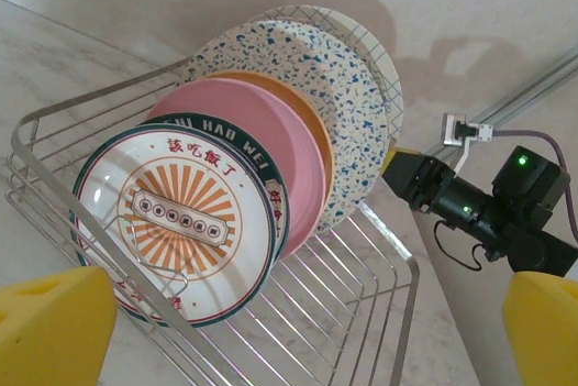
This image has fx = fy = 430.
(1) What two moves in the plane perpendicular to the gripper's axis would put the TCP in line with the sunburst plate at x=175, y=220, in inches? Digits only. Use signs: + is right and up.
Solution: -4.6, -6.2
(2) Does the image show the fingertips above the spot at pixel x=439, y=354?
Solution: yes
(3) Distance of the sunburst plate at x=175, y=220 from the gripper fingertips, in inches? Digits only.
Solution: 11.8
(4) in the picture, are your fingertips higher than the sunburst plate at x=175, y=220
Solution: no
